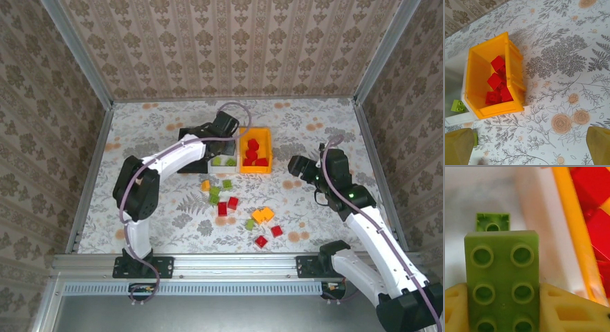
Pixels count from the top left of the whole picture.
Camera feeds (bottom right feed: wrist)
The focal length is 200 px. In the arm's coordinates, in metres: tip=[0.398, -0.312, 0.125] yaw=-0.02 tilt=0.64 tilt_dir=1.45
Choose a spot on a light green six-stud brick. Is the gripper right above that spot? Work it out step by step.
Light green six-stud brick: at (502, 273)
Where the gripper would land: (503, 294)
Gap right in the picture ≈ -0.001 m
Gap up in the picture ≈ 0.010 m
Picture right, in the arm's axes = (cos(yaw), sin(yaw)) = (cos(-0.02), sin(-0.02)) = (1.000, -0.020)
Picture up, in the arm's axes = (-sin(yaw), cos(yaw)) = (0.020, 1.000)
Move = gap right × picture right + gap up × picture up = -0.001 × (1.000, -0.020) + 0.010 × (0.020, 1.000) = (-0.001, 0.010) m
Target = tip + move = (0.398, -0.312) + (-0.001, 0.010) = (0.397, -0.302) m
Length of the move = √((-0.001)² + 0.010²) = 0.010 m
Lined up (within 0.02 m)? 0.010 < 0.02, so yes
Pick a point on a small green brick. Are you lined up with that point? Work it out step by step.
Small green brick: at (493, 222)
Where the gripper would land: (503, 294)
Gap right in the picture ≈ -0.003 m
Gap up in the picture ≈ 0.049 m
Picture right, in the arm's axes = (cos(yaw), sin(yaw)) = (cos(-0.02), sin(-0.02)) = (1.000, -0.020)
Picture up, in the arm's axes = (-sin(yaw), cos(yaw)) = (0.020, 1.000)
Move = gap right × picture right + gap up × picture up = -0.003 × (1.000, -0.020) + 0.049 × (0.020, 1.000) = (-0.002, 0.049) m
Target = tip + move = (0.398, -0.312) + (-0.002, 0.049) = (0.396, -0.263) m
Length of the move = √((-0.002)² + 0.049²) = 0.049 m
Lined up (within 0.02 m)? 0.049 ≥ 0.02, so no
